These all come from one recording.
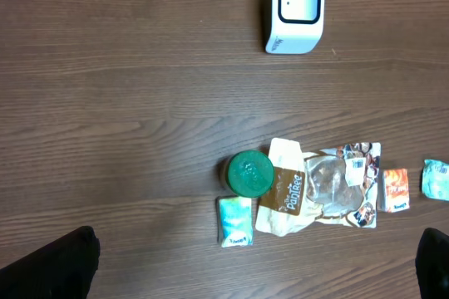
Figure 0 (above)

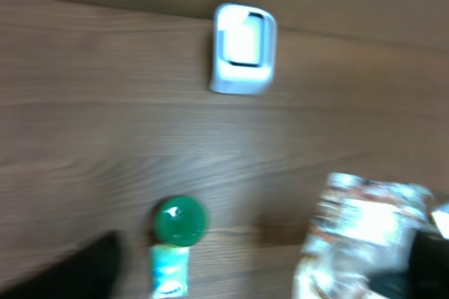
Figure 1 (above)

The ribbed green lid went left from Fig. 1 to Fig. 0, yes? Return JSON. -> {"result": "no"}
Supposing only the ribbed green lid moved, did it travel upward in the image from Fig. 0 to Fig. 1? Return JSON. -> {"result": "no"}
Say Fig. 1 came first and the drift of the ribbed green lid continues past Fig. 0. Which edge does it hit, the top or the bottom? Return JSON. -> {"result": "the top"}
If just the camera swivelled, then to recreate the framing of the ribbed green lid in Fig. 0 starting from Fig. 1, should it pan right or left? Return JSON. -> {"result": "left"}
